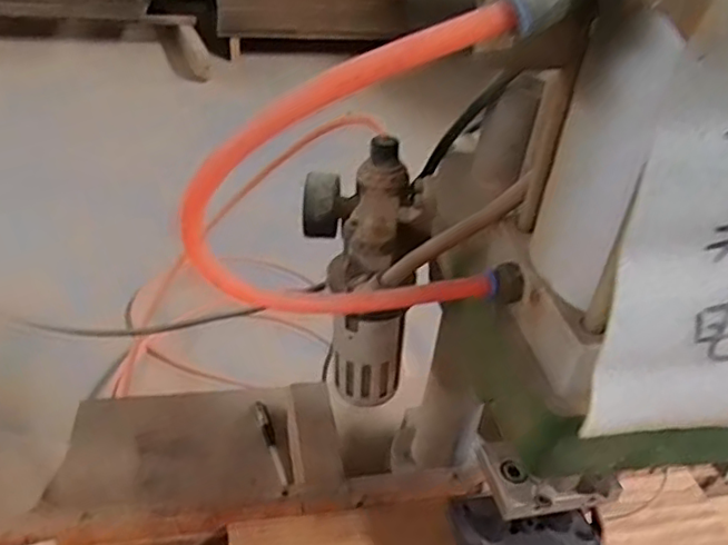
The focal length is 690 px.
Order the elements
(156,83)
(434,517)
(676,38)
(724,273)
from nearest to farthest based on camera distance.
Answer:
(676,38) < (724,273) < (434,517) < (156,83)

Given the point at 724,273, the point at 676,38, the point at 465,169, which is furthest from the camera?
the point at 465,169

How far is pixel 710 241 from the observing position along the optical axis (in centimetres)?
27.1

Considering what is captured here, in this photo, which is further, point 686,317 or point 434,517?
point 434,517

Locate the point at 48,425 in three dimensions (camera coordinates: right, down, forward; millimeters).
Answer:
(-513, 249, 1113)

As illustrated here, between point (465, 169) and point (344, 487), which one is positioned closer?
point (465, 169)

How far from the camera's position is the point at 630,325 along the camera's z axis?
28.3 cm

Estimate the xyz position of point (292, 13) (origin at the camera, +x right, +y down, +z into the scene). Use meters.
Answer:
(-0.257, -0.928, 2.456)

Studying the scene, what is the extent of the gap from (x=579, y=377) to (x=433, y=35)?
0.553 ft

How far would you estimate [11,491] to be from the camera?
3.294 ft

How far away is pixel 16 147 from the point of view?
1556 millimetres

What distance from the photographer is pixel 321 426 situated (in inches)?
27.00

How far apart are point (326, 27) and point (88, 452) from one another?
205.7 cm

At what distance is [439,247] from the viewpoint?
39.6 centimetres

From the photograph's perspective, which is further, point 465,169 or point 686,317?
point 465,169

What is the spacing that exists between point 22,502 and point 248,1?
6.341 ft

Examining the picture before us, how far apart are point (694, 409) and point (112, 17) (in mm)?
2663

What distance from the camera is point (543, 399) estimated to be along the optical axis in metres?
0.329

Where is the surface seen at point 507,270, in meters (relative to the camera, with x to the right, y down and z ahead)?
(0.074, -0.001, 0.356)

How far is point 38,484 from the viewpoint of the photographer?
3.317ft

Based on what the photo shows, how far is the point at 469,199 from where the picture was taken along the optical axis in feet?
1.626

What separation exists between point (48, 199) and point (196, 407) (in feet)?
3.369

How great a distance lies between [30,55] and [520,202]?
2.600m
